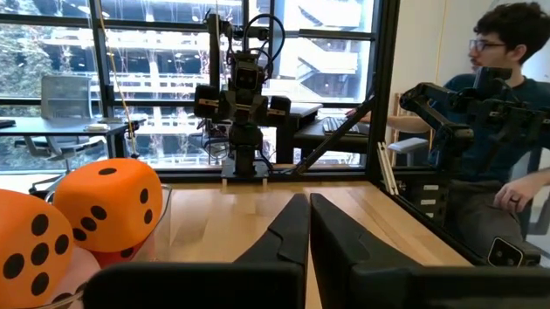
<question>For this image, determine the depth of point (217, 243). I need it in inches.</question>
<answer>About 17.9 in.</answer>
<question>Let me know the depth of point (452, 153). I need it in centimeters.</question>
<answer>Point (452, 153) sits about 76.8 cm away.</answer>
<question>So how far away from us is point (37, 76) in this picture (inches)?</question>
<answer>I'd estimate 87.8 in.</answer>
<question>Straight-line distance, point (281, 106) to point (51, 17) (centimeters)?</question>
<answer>Around 252.3 cm.</answer>
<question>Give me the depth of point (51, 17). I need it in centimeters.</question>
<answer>Roughly 215.6 cm from the viewpoint.</answer>
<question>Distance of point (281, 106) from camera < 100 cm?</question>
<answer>Yes</answer>
